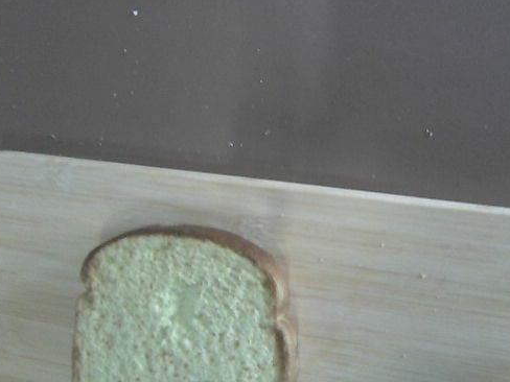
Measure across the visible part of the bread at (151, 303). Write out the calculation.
Actual span ~ 10.8 cm
Edge pixels: (77, 303), (286, 303)
Span in the image = 286 - 77 = 209 px
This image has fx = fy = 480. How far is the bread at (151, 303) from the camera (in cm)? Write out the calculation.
Distance from the camera = focal length * actual span / span in the image = 480 * 10.8 / 209 = 24.8 cm
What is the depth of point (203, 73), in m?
0.268
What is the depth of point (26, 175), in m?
0.270
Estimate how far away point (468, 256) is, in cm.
23.2
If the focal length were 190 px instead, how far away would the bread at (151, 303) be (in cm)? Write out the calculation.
Distance from the camera = focal length * actual span / span in the image = 190 * 10.8 / 209 = 9.8 cm
